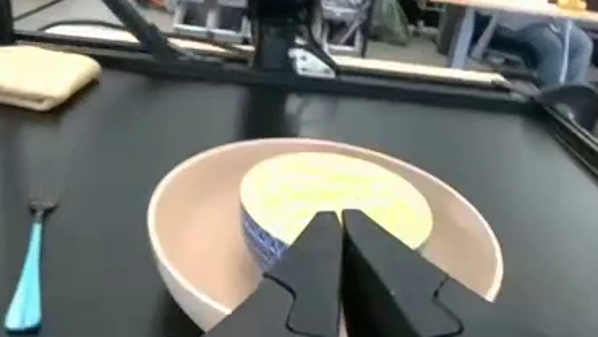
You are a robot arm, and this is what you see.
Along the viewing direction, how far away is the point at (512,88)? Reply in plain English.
The distance from the camera to the point at (512,88) comes out to 72.5cm.
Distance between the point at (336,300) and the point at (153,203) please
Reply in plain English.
Measured in 3D, the distance from the point at (336,300) to the point at (153,203) is 25.6cm.
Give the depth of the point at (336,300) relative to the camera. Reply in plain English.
The camera sees the point at (336,300) at a depth of 6.9cm.
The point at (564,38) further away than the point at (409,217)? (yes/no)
Yes
